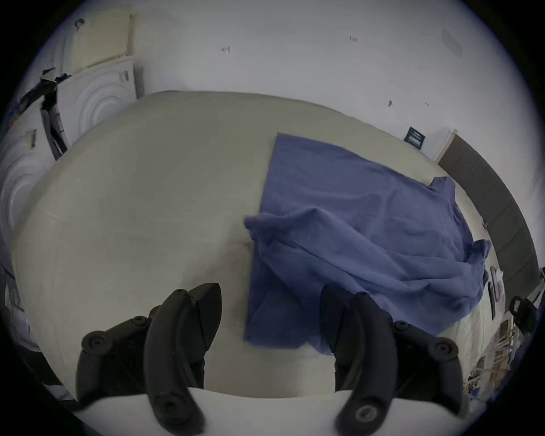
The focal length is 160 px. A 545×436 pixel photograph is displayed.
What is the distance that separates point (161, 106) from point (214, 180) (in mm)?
569

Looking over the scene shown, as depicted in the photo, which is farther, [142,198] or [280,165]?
[280,165]

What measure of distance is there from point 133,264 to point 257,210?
143 millimetres

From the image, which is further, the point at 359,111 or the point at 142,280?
the point at 359,111

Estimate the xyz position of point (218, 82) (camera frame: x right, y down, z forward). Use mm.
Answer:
(-308, -769, 657)

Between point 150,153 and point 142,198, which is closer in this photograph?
point 142,198

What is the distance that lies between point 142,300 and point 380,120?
1186 millimetres

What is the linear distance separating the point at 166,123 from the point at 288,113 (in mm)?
365

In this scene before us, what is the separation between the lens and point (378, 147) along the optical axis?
16.84 inches

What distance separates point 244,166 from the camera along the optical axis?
22.3 cm

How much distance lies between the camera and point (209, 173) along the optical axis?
20.3 centimetres

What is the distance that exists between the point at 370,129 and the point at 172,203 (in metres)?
0.860

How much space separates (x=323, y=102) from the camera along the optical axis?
0.705 metres

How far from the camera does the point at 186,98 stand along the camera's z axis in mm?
504

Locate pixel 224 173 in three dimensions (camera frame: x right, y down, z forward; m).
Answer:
(-0.065, -0.061, 0.206)

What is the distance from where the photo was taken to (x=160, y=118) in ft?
1.080

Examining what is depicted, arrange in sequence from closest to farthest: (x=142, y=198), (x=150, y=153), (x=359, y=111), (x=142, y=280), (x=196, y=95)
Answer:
(x=142, y=280), (x=142, y=198), (x=150, y=153), (x=196, y=95), (x=359, y=111)

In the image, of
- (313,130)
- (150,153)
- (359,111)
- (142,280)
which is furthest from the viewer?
(359,111)

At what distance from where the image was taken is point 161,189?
173mm

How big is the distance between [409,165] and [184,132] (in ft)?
2.217

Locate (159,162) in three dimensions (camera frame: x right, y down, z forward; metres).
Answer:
(-0.179, -0.089, 0.204)

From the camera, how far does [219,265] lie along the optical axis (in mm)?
132

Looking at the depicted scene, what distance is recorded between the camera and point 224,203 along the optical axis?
0.175 meters
